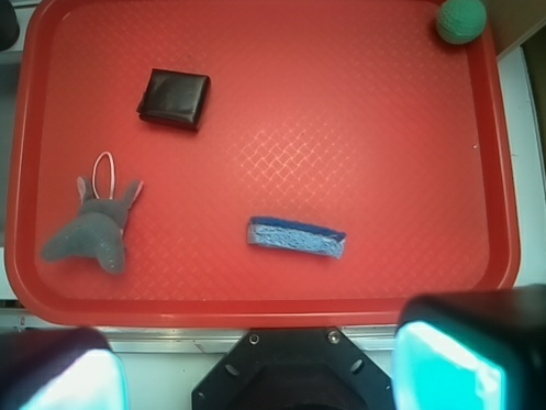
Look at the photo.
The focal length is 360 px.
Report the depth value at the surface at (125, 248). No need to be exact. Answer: 32 centimetres
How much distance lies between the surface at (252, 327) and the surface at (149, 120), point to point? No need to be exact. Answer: 20 centimetres
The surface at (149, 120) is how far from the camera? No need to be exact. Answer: 33 centimetres
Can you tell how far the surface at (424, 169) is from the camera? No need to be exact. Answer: 34 centimetres
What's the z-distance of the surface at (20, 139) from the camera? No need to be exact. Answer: 31 centimetres
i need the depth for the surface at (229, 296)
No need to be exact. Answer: 32 centimetres
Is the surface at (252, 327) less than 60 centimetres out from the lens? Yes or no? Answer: yes
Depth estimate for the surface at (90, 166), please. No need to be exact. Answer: 33 centimetres
